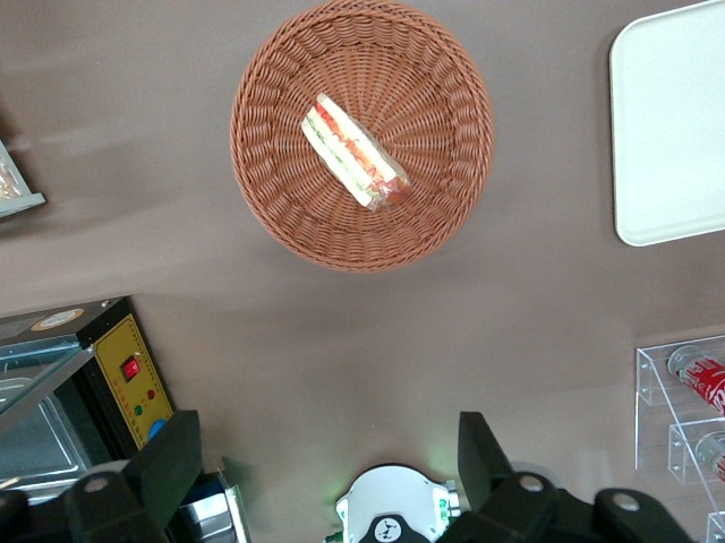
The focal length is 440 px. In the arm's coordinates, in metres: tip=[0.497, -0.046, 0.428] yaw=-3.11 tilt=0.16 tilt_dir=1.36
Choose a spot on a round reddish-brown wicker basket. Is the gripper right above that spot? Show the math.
Round reddish-brown wicker basket: at (393, 68)
Spot straight below the gripper: (366, 214)
Error right in the image ≈ 0.031 m
Error up in the image ≈ 0.169 m
Image right, in the arm's axes = (cos(yaw), sin(yaw)) = (cos(-3.11), sin(-3.11)) = (-1.000, -0.032)
Image up, in the arm's axes = (-sin(yaw), cos(yaw)) = (0.032, -1.000)
Move = error right × image right + error up × image up = 0.031 × (-1.000, -0.032) + 0.169 × (0.032, -1.000) = (-0.026, -0.170) m
Goal = tip + move = (0.497, -0.046) + (-0.026, -0.170) = (0.471, -0.216) m
Length of the move = √((-0.026)² + (-0.170)²) = 0.172 m
Lined up (within 0.02 m)? 0.172 ≥ 0.02, so no
